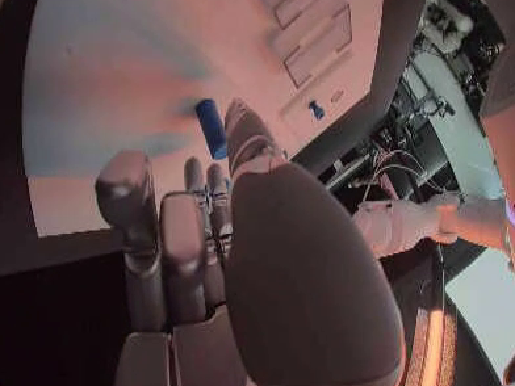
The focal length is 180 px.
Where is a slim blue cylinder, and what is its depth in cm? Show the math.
Position in the image: (208, 114)
Edge pixels: (203, 100), (223, 158)
Span in the image = sqrt((223 - 203)^2 + (158 - 100)^2) = 61 px
True span: about 4.2 cm
Depth = focal length * true span / span in the image = 180 * 4.2 / 61 = 12.4 cm
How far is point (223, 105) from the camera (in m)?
0.150
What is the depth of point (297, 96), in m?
0.197
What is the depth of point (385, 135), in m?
0.607
